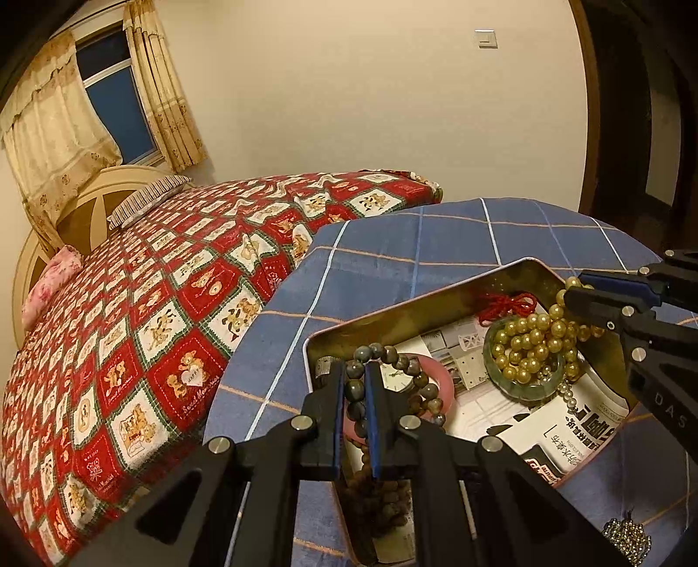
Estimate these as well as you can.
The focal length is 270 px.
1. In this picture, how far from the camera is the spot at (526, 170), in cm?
96.8 centimeters.
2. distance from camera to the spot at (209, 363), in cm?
25.1 centimeters.
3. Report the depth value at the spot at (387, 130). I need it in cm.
127.0 centimeters.
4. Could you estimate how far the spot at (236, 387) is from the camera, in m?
0.204 meters.
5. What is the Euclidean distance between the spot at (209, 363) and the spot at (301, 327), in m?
0.114 meters.
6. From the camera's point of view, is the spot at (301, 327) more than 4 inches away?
Yes.
